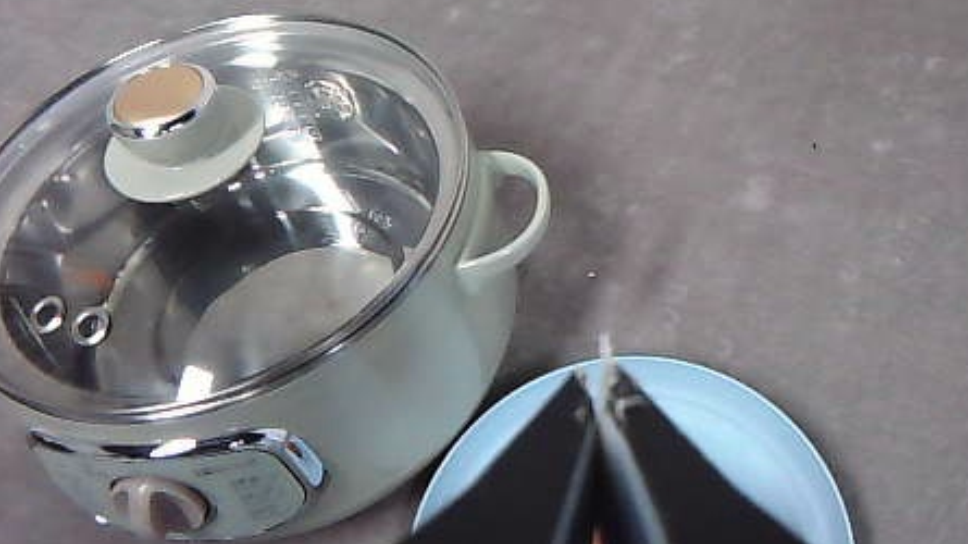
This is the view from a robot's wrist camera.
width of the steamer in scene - 22.8cm.
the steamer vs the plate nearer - The steamer.
